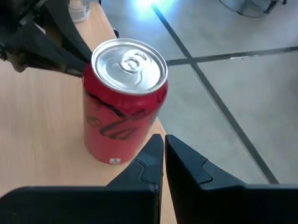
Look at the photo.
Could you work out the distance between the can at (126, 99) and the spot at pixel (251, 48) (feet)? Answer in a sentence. They're about 8.4 ft apart.
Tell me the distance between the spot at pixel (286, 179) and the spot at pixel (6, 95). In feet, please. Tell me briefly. Somewhere around 5.7 ft.
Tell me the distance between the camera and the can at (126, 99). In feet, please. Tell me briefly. Looks like 0.4 ft.
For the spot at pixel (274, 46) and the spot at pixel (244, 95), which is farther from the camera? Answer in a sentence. My answer is the spot at pixel (274, 46).
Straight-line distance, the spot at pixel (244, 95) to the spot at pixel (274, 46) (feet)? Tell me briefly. Around 3.6 ft, point to point.
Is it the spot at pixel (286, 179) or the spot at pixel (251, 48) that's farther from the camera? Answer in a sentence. The spot at pixel (251, 48) is the more distant one.
